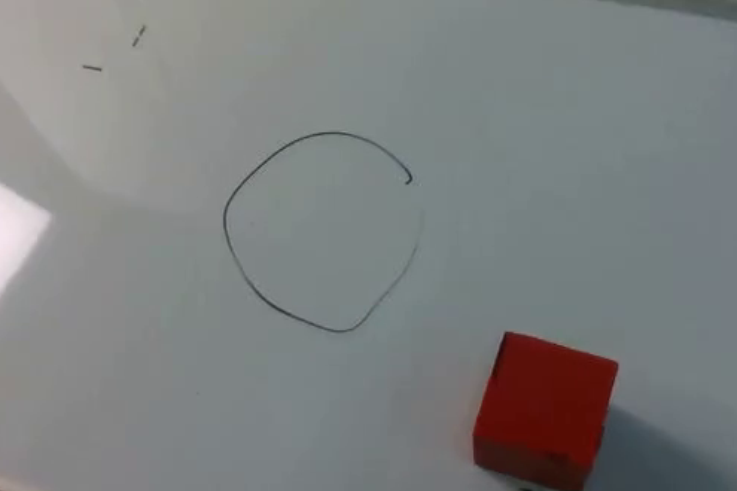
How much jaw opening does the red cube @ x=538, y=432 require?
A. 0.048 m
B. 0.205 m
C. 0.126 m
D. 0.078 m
A. 0.048 m
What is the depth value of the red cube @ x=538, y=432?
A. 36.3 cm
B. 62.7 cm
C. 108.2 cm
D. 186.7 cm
A. 36.3 cm
